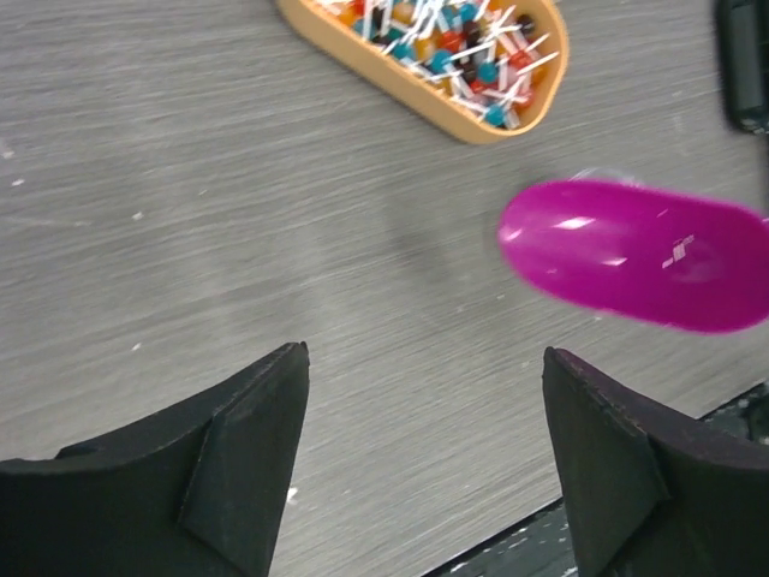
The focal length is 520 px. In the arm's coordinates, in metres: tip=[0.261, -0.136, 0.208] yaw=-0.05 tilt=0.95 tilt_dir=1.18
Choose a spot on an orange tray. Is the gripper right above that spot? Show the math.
Orange tray: pixel (470, 120)
Where the gripper would land: (298, 322)
Gap right in the image ≈ 0.098 m
Gap up in the image ≈ 0.126 m
Image right, in the arm's axes = (cos(yaw), sin(yaw)) = (cos(-0.05), sin(-0.05)) = (0.999, -0.050)
Image up, in the arm's axes = (-sin(yaw), cos(yaw)) = (0.050, 0.999)
Move = gap right * image right + gap up * image up = 0.098 * (0.999, -0.050) + 0.126 * (0.050, 0.999) = (0.104, 0.121) m
Goal = tip + move = (0.261, -0.136) + (0.104, 0.121) = (0.365, -0.015) m
Distance to move = sqrt(0.104^2 + 0.121^2) = 0.160 m
Lined up (within 0.02 m)? 0.160 >= 0.02, so no
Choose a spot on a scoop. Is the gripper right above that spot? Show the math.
Scoop: pixel (644, 255)
Where the gripper would land: (298, 322)
Gap right in the image ≈ 0.126 m
Gap up in the image ≈ 0.034 m
Image right, in the arm's axes = (cos(yaw), sin(yaw)) = (cos(-0.05), sin(-0.05)) = (0.999, -0.050)
Image up, in the arm's axes = (-sin(yaw), cos(yaw)) = (0.050, 0.999)
Move = gap right * image right + gap up * image up = 0.126 * (0.999, -0.050) + 0.034 * (0.050, 0.999) = (0.128, 0.028) m
Goal = tip + move = (0.261, -0.136) + (0.128, 0.028) = (0.389, -0.108) m
Distance to move = sqrt(0.128^2 + 0.028^2) = 0.131 m
Lined up (within 0.02 m)? 0.131 >= 0.02, so no
